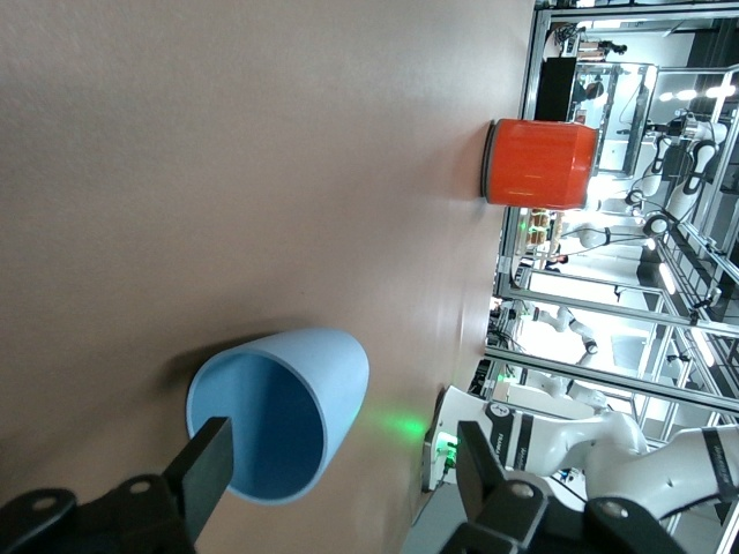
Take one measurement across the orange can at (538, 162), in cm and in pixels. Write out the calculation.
Physical size ≈ 17.3 cm
Edges: (534, 206), (542, 121)
Size in pixels = √((542 − 534)² + (206 − 121)²) = 85 px
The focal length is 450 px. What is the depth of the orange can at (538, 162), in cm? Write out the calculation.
Depth = focal length × physical size ÷ size in pixels = 450 × 17.3 ÷ 85 = 91.6 cm
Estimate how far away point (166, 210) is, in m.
0.193
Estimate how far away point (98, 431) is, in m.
0.179
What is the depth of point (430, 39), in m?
0.484
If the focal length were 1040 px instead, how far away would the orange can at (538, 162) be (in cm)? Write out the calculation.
Depth = focal length × physical size ÷ size in pixels = 1040 × 17.3 ÷ 85 = 211.7 cm
